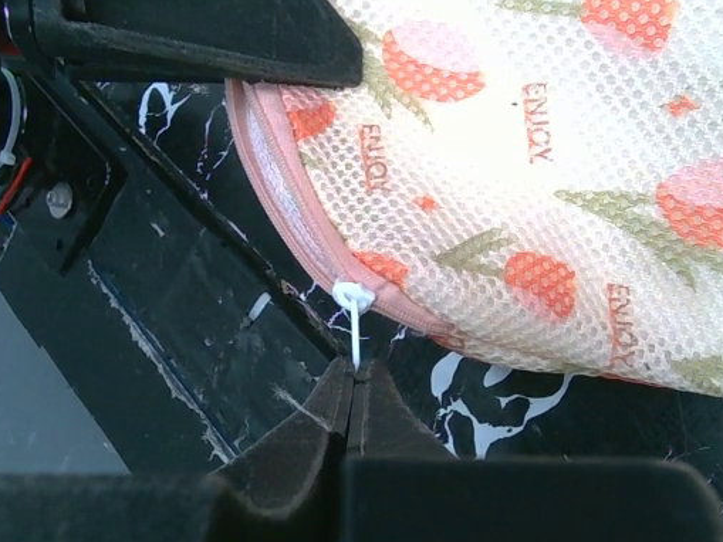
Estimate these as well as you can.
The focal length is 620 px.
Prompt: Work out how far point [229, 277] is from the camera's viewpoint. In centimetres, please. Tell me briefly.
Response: That's 28.1 centimetres.

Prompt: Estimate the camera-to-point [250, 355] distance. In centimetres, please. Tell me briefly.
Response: Point [250, 355] sits about 27.0 centimetres away.

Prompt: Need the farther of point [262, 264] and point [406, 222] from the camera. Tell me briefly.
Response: The farther one is point [262, 264].

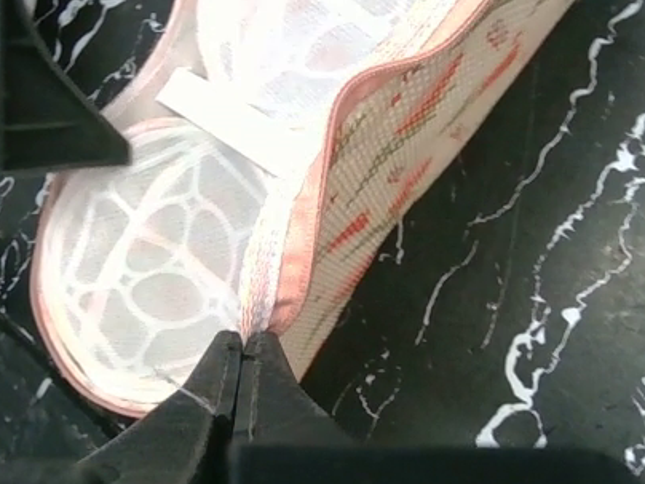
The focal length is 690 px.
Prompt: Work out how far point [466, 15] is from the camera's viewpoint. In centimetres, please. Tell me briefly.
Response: That's 17.6 centimetres.

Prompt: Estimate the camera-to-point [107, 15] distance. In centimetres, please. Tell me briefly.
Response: Point [107, 15] sits about 43.5 centimetres away.

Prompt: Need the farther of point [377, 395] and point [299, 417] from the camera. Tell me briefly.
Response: The farther one is point [377, 395].

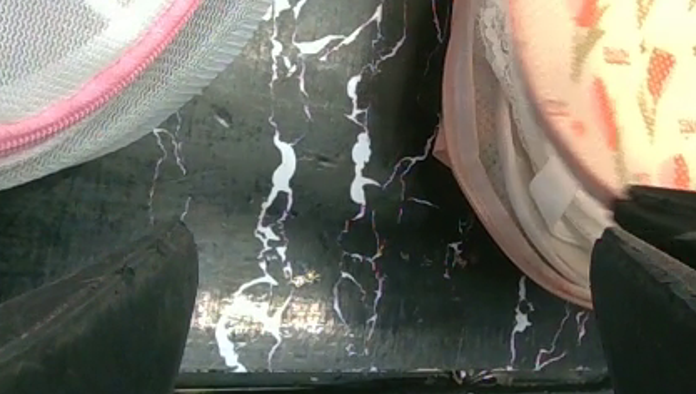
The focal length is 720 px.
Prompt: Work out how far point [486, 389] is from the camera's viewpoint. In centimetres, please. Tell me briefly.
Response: That's 33.8 centimetres.

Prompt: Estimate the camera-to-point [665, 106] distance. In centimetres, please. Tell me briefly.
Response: Point [665, 106] sits about 31.1 centimetres away.

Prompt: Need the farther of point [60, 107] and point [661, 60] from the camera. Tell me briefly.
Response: The farther one is point [661, 60].

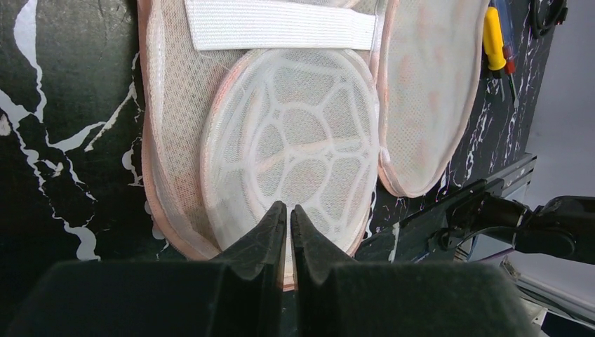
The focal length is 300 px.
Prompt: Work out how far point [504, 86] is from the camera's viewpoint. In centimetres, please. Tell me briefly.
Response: That's 43.7 centimetres.

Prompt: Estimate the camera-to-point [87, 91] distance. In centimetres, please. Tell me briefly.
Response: Point [87, 91] sits about 12.7 centimetres away.

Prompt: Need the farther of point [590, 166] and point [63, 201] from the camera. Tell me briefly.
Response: The farther one is point [590, 166].

